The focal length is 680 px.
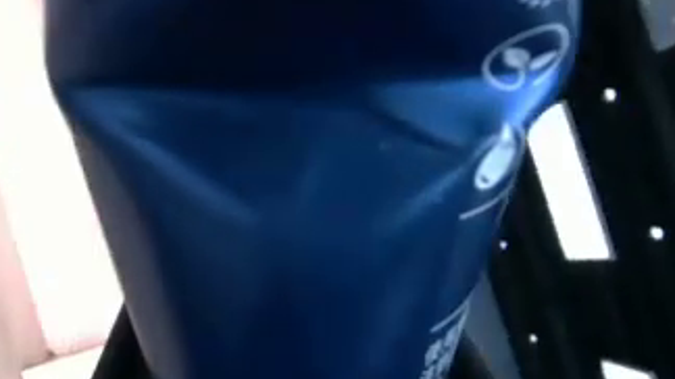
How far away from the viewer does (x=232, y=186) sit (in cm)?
5.0

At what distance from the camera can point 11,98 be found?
696mm

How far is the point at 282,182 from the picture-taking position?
5.0cm

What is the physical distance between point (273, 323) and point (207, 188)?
0.041 feet

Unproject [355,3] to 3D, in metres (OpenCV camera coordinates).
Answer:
(0.001, -0.012, 0.049)

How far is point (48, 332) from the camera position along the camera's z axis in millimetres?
661

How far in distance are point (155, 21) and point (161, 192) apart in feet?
0.040

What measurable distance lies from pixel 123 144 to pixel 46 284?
690 millimetres

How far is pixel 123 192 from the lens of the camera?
0.169 ft

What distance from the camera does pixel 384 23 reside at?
4.9 centimetres

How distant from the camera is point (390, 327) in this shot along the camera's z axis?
0.056 metres

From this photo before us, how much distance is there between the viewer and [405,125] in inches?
1.99

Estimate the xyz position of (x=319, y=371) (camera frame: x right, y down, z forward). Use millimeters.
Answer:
(-2, 15, 57)

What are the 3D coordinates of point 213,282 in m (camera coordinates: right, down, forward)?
(-0.010, 0.007, 0.053)

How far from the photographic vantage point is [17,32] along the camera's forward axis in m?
0.710
